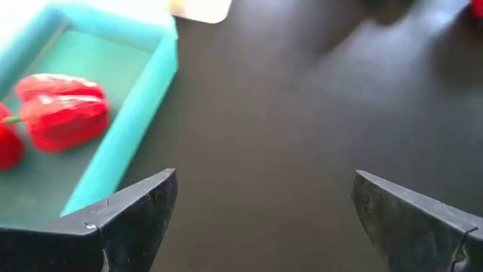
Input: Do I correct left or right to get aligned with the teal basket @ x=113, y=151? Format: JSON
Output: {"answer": "left"}
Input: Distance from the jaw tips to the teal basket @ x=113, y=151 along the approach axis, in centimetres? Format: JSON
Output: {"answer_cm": 10.7}
